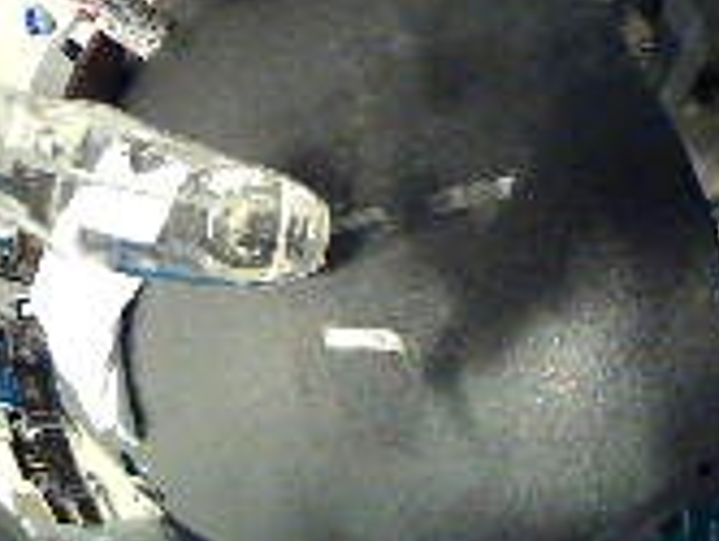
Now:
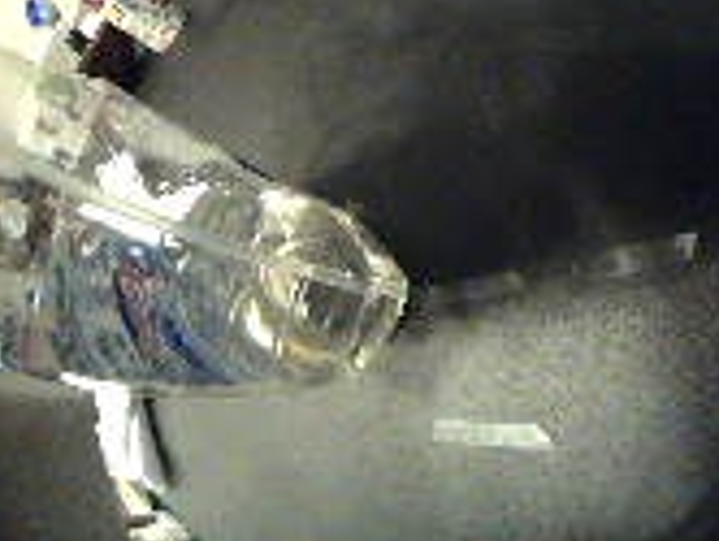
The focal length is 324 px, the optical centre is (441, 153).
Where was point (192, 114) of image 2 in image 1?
[174, 111]
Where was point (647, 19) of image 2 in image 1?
[519, 14]
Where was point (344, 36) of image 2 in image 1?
[292, 42]
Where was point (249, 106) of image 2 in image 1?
[219, 101]
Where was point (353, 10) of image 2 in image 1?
[301, 21]
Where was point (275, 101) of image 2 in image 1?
[238, 96]
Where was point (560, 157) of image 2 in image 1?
[435, 125]
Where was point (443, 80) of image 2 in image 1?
[359, 72]
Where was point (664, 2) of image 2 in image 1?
out of view
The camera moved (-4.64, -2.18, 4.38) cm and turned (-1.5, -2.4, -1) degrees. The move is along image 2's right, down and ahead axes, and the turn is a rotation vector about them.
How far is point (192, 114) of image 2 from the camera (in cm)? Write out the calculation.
In image 1: (174, 111)
Lens distortion: too large to triangulate
Depth by eye ≈ 25.5 cm
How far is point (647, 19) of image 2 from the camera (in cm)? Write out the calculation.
In image 1: (519, 14)
Lens distortion: too large to triangulate
Depth by eye ≈ 13.8 cm
